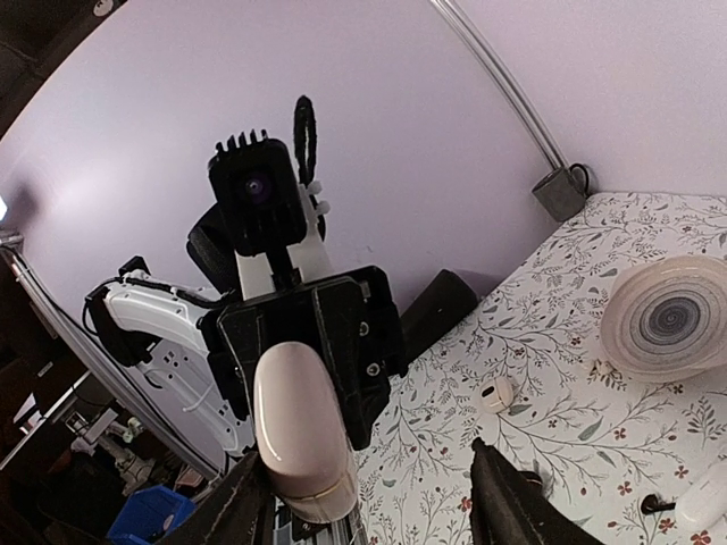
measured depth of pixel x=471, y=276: 30.7 inches
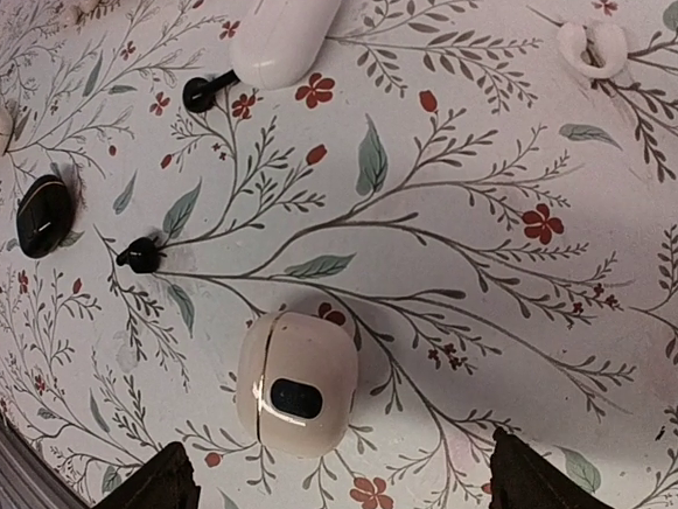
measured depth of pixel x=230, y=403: 6.4 inches
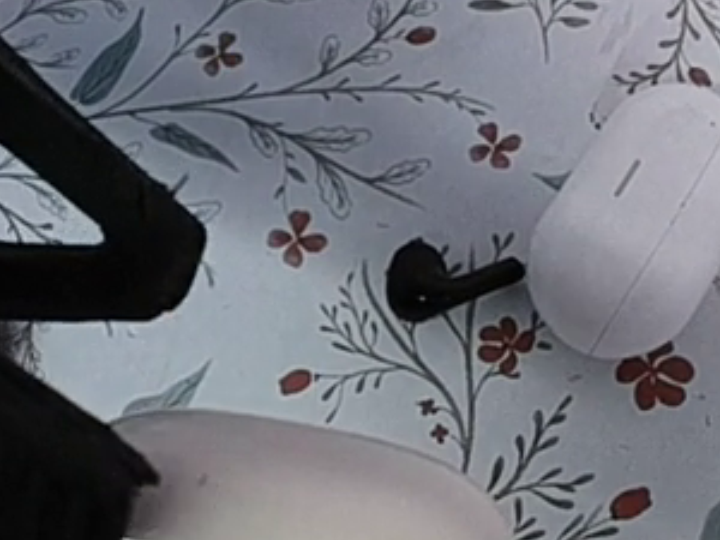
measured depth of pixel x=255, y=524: 2.9 inches
